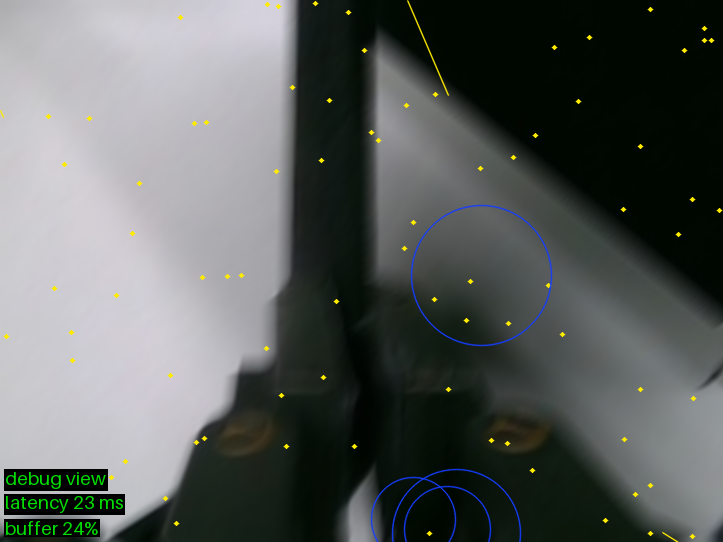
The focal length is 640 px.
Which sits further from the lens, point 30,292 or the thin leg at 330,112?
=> point 30,292
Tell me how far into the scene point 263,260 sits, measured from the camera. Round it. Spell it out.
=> eighteen centimetres
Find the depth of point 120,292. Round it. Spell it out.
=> nineteen centimetres
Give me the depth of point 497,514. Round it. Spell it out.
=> six centimetres
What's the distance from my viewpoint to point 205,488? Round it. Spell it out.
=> six centimetres
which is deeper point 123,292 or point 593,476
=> point 123,292
